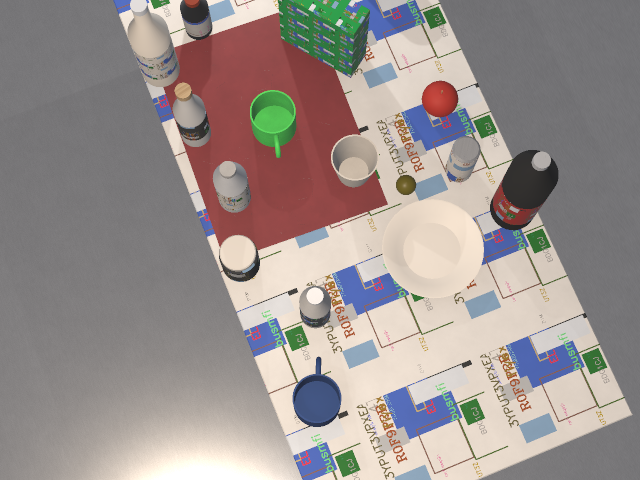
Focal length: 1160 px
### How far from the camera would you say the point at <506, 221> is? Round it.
about 7 feet

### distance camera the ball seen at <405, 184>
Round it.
about 7 feet

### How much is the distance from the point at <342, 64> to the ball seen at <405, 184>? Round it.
about 1 foot

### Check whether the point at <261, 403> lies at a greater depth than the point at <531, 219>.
yep

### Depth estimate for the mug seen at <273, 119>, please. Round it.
about 8 feet

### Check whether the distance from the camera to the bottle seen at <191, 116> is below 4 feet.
nope

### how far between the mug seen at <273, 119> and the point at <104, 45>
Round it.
about 3 feet

